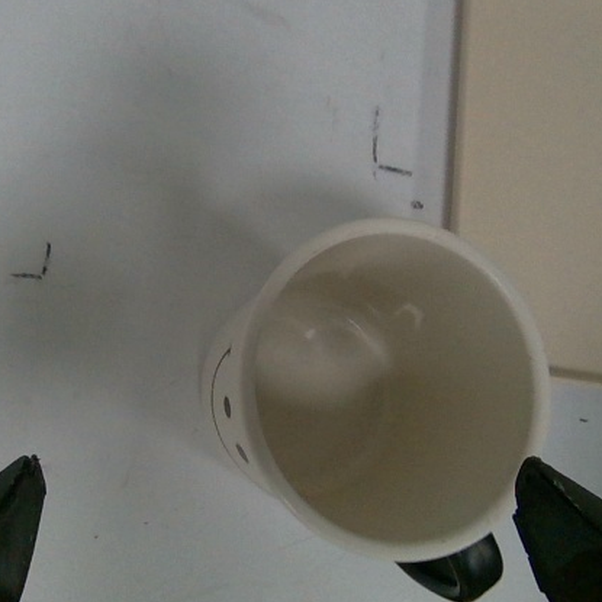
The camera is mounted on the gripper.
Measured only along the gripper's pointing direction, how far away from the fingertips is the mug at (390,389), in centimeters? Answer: ~12.4 cm
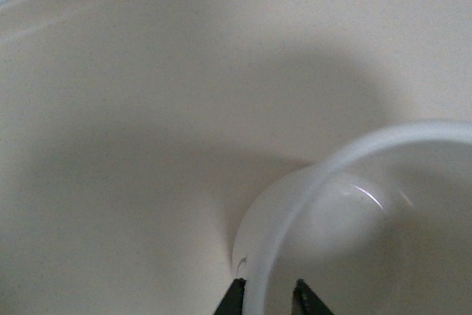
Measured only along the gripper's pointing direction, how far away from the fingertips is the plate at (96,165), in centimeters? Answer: ~6.9 cm
